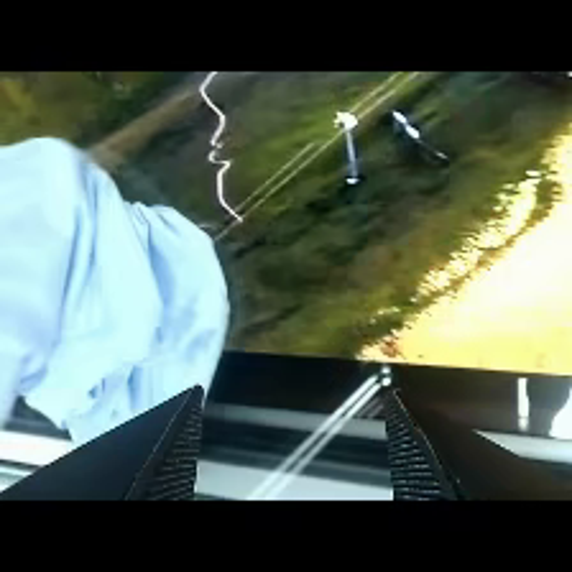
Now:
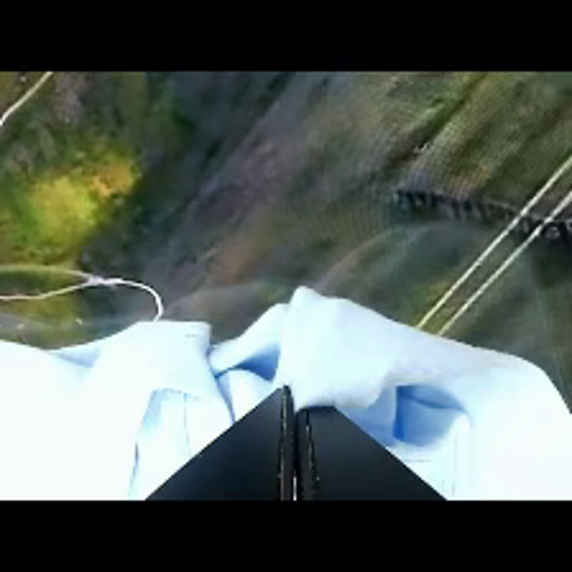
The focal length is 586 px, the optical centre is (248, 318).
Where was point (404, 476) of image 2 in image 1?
on the gripper
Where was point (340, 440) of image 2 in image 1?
on the gripper
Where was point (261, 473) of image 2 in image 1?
on the gripper
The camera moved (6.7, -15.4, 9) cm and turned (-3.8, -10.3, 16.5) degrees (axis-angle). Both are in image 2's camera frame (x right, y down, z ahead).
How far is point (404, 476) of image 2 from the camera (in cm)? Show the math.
In image 1: it moves with the camera, so can't triangulate
Estimated depth ≈ 10.9 cm
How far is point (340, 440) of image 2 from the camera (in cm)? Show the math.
In image 1: it moves with the camera, so can't triangulate
Estimated depth ≈ 12.4 cm
